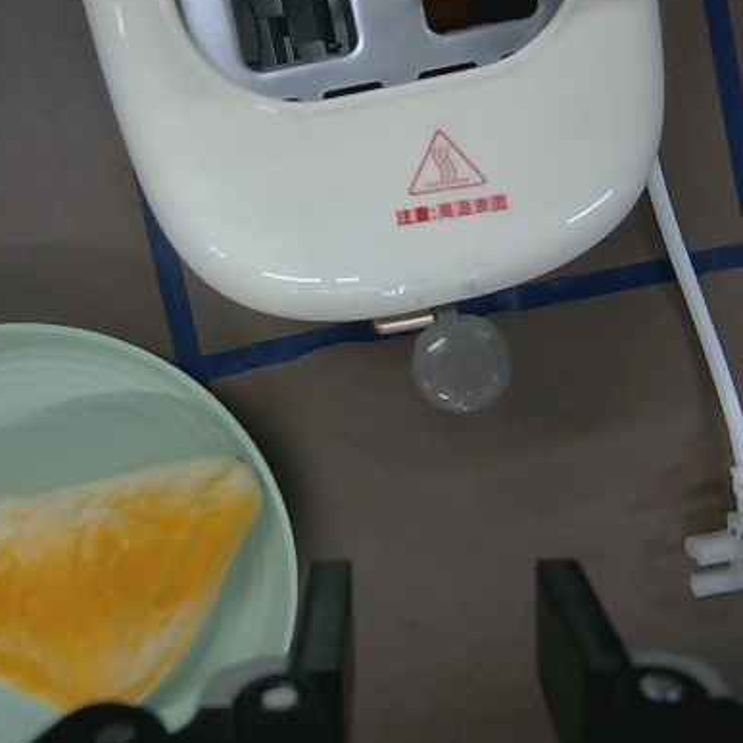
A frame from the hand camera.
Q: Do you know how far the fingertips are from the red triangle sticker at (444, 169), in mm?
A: 95 millimeters.
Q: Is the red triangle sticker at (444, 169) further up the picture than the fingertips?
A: Yes.
